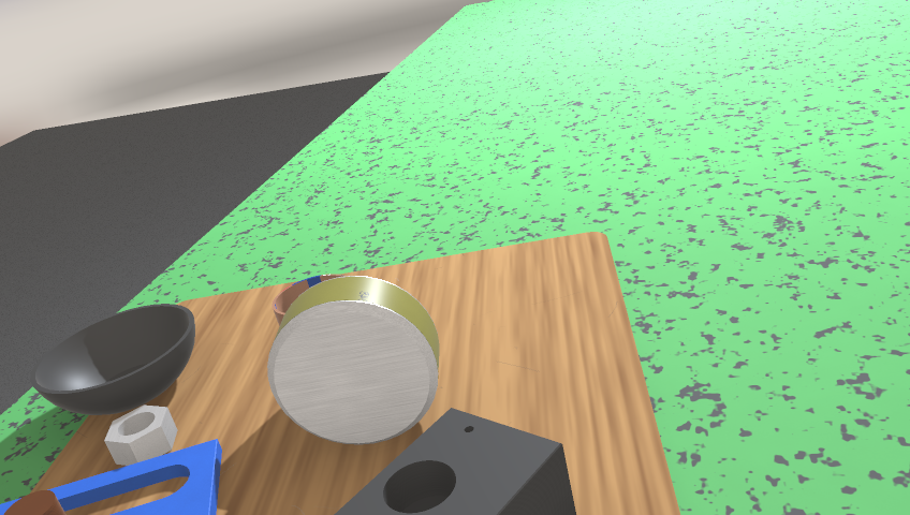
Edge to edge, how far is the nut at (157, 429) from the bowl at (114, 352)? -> 11 millimeters.
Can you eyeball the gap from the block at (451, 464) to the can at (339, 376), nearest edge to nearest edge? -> 49 millimeters.
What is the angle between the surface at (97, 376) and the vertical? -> 51 deg.
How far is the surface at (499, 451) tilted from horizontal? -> 0 deg.
